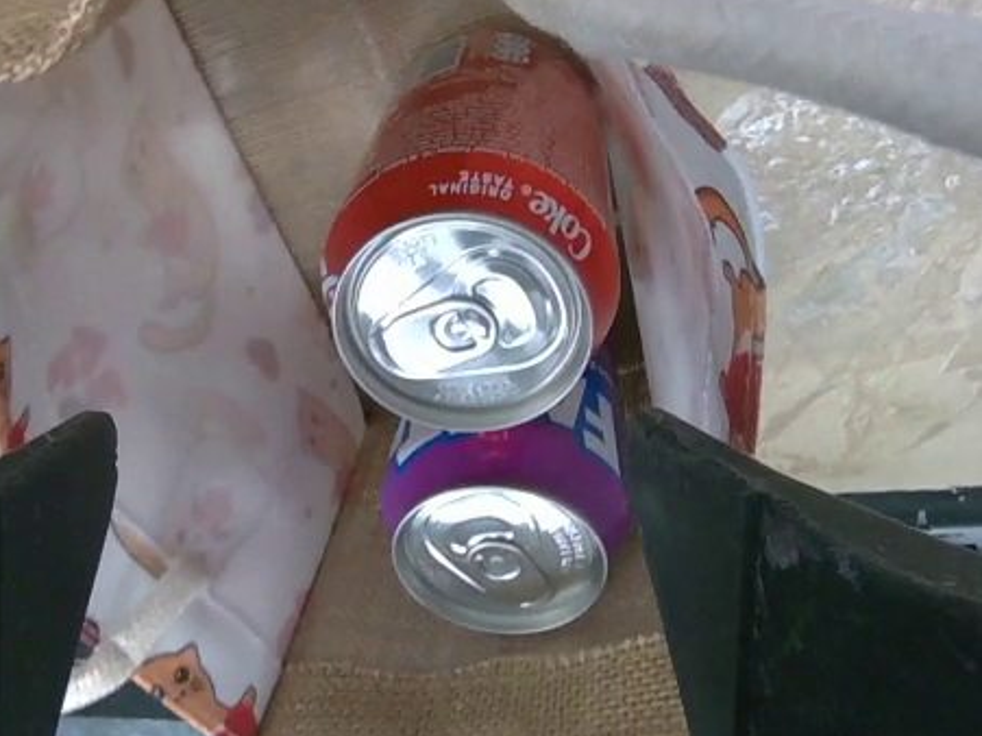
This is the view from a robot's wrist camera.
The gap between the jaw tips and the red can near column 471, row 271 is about 41 mm.
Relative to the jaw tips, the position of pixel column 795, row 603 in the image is lower.
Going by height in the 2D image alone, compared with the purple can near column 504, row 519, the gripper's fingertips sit higher.
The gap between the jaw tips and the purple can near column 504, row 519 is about 71 mm.
